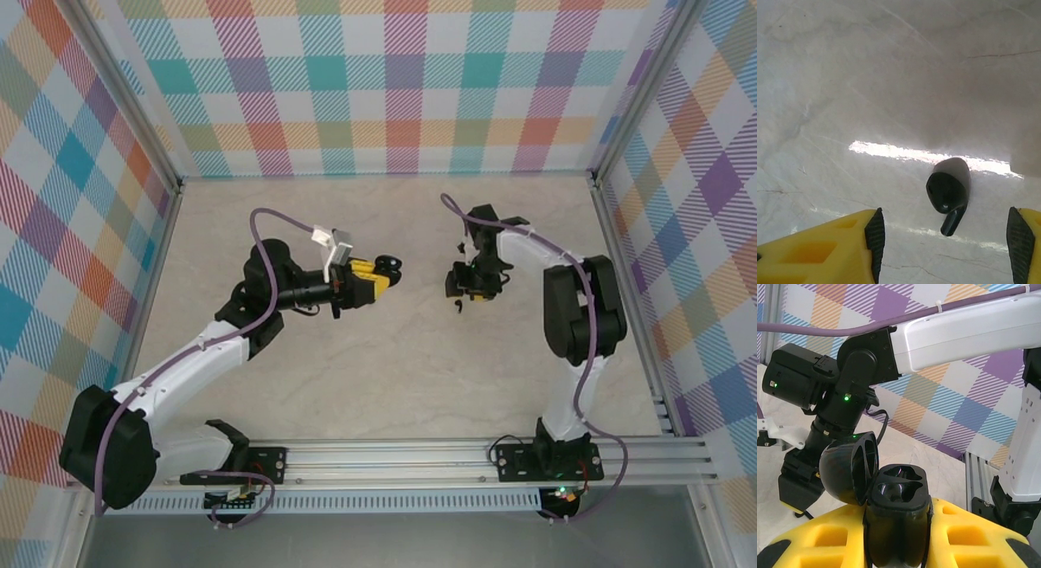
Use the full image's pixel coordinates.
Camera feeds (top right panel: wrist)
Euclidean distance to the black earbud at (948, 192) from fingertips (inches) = 0.6
